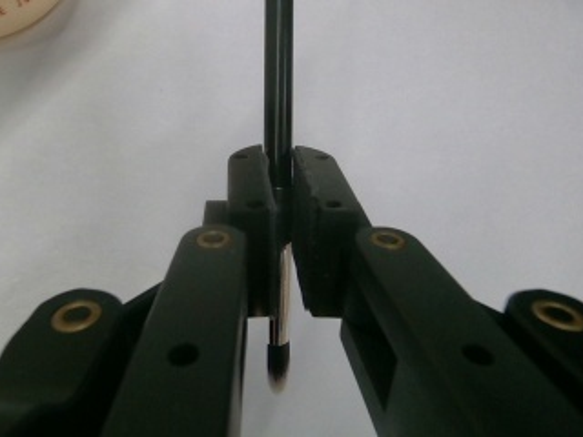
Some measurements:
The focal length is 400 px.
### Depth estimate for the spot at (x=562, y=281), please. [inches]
Roughly 7.7in.

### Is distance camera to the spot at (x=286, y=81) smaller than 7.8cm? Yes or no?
no

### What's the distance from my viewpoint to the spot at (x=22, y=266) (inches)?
The spot at (x=22, y=266) sits about 5.8in away.

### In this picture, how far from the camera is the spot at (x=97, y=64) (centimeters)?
17.5cm from the camera.

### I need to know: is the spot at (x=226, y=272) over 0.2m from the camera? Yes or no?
no

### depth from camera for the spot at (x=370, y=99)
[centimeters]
The spot at (x=370, y=99) sits about 20.0cm away.

